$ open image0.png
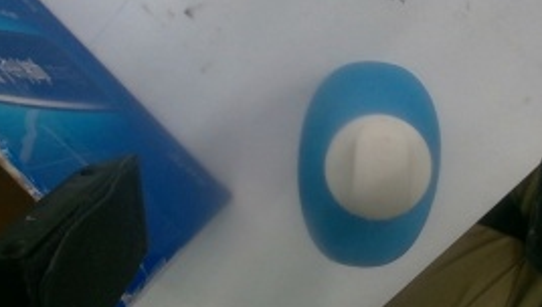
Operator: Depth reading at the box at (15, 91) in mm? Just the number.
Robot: 213
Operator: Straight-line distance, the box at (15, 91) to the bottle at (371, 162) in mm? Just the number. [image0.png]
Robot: 176
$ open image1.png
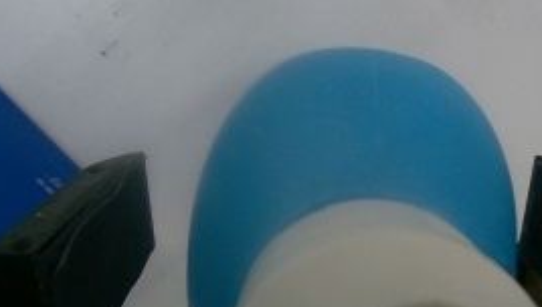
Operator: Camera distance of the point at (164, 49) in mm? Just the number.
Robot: 222
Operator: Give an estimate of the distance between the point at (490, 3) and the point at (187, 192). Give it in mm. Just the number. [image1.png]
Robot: 182
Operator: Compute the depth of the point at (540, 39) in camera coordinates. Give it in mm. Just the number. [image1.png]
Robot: 211
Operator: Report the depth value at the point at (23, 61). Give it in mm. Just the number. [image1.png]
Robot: 227
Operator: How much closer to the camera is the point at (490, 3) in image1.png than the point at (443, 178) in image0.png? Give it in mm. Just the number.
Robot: 107
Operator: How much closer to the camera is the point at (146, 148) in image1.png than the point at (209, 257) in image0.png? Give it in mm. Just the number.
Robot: 115
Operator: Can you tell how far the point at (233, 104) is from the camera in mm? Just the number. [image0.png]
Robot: 327
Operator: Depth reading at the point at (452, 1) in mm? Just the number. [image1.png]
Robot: 211
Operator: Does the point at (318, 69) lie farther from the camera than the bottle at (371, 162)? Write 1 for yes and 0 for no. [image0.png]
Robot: 1
